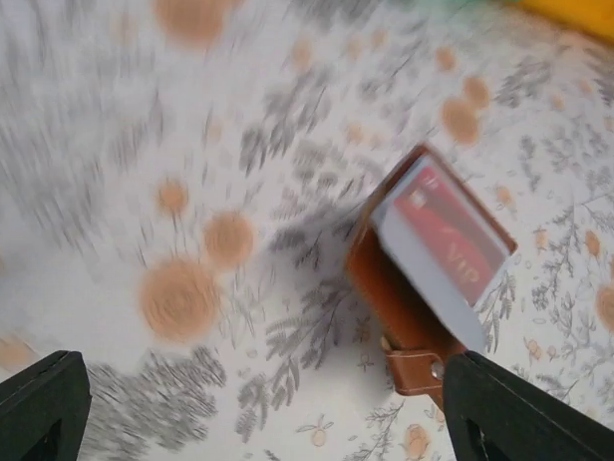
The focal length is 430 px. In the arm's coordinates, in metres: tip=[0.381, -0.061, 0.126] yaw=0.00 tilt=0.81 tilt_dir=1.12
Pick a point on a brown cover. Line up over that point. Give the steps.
Brown cover: pixel (418, 341)
Spot straight below the gripper: (159, 357)
Error right in the picture ≈ 0.124 m
Error up in the picture ≈ 0.006 m
Picture right, in the arm's axes = (cos(yaw), sin(yaw)) = (cos(0.00), sin(0.00)) = (1.000, 0.000)
Picture up, in the arm's axes = (-sin(yaw), cos(yaw)) = (0.000, 1.000)
Move = error right × picture right + error up × picture up = 0.124 × (1.000, 0.000) + 0.006 × (0.000, 1.000) = (0.124, 0.006) m
Target = tip + move = (0.381, -0.061) + (0.124, 0.006) = (0.505, -0.055) m
Distance to move = √(0.124² + 0.006²) = 0.124 m
Lined up to begin with (within 0.02 m)? 0.124 ≥ 0.02, so no
